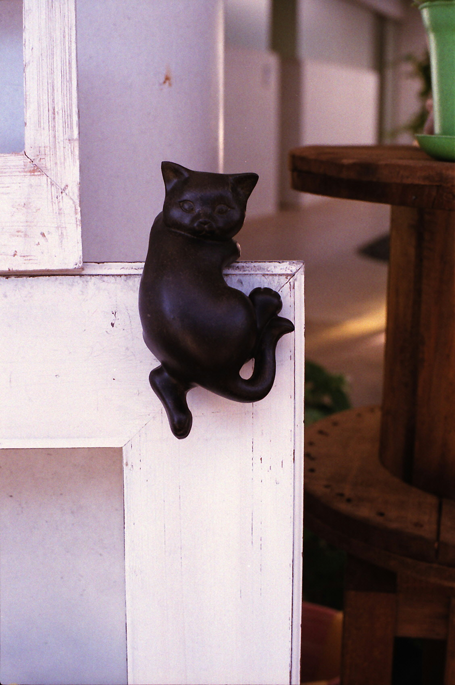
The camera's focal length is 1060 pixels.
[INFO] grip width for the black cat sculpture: 77 millimeters
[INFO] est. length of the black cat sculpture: 145 millimeters
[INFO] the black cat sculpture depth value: 584 millimeters
